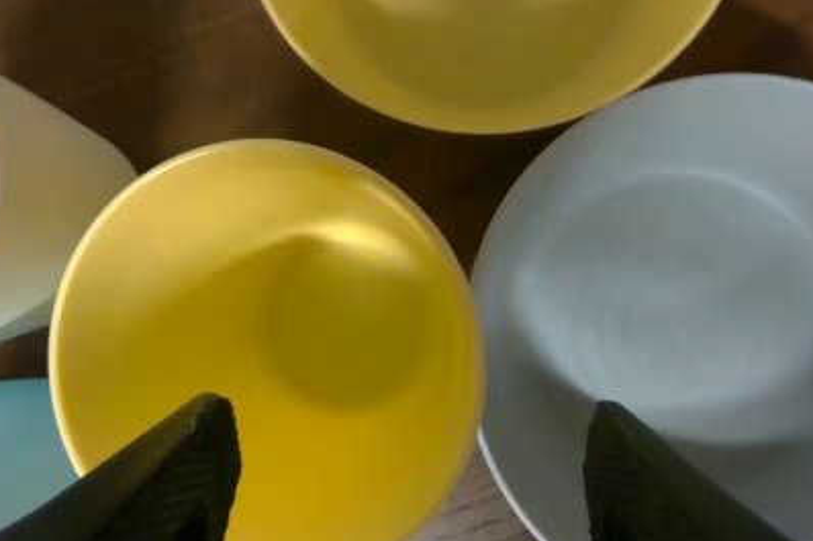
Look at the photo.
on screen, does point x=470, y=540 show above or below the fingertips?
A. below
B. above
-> A
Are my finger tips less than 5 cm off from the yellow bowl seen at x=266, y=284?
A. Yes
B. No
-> B
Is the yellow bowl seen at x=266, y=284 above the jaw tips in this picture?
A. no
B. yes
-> B
